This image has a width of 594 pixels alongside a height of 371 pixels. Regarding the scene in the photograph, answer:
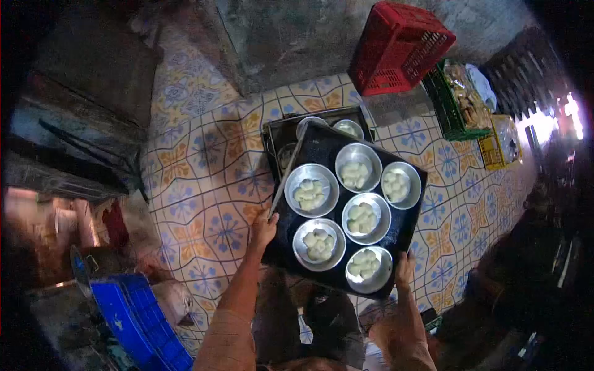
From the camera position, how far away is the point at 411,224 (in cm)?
54.1

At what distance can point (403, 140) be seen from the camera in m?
1.005

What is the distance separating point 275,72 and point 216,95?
416mm

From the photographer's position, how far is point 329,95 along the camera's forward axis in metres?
1.022

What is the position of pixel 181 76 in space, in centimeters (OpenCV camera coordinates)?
(-86.0, -82.6, 104.6)

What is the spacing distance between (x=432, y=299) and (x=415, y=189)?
3.259 ft

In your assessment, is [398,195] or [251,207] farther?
[251,207]

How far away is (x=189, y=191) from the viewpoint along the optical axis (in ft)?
3.242

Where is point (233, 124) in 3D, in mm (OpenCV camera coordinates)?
(-373, -363, 1022)

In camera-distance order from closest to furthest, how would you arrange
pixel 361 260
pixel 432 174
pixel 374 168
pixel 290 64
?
1. pixel 361 260
2. pixel 374 168
3. pixel 290 64
4. pixel 432 174

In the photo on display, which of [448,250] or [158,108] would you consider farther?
[158,108]

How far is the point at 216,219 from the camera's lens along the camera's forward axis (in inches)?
38.48

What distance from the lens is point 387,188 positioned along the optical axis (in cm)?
57.1

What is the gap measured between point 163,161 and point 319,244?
3.535 feet

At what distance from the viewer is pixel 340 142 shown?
65.2 centimetres

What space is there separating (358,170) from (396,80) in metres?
0.917

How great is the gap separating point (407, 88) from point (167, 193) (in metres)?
1.720

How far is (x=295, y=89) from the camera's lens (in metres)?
1.027

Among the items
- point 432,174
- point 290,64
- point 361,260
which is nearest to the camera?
point 361,260

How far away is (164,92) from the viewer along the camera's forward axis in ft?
3.391

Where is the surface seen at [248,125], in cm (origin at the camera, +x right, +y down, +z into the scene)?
(-27.5, -34.5, 101.8)

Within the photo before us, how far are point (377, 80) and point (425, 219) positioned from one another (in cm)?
92.9
